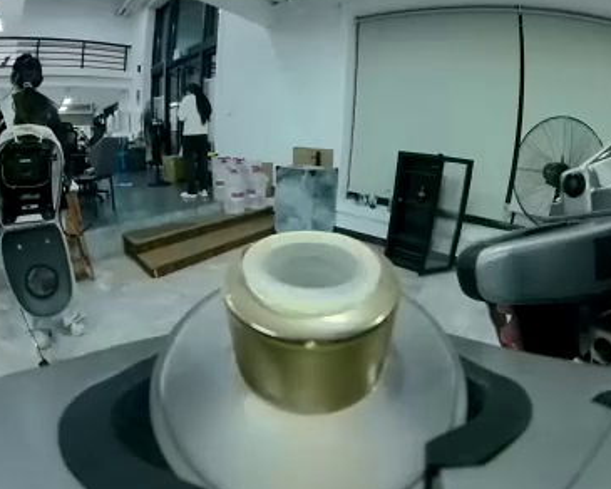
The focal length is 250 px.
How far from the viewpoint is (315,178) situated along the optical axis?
2484mm

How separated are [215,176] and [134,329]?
2228 millimetres

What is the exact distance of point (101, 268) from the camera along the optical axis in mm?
1894

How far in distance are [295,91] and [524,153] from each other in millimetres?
2610

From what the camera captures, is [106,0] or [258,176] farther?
[106,0]

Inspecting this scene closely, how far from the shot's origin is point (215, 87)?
12.949 ft

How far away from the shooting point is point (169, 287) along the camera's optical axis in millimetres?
1812

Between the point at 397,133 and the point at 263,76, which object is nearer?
the point at 397,133

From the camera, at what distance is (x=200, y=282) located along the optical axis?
191.8cm

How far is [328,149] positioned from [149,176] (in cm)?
396.9

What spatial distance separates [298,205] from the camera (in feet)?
8.691

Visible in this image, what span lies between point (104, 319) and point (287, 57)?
338.8 cm

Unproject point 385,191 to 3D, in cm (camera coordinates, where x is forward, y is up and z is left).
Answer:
(282.2, 59.9, -93.9)

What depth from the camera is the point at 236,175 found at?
290.0cm

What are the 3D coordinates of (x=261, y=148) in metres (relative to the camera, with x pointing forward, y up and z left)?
(3.424, 1.377, 0.629)

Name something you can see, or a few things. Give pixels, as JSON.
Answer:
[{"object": "jar", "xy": [313, 337]}]

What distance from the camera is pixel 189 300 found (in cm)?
169.4

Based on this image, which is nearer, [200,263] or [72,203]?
[72,203]
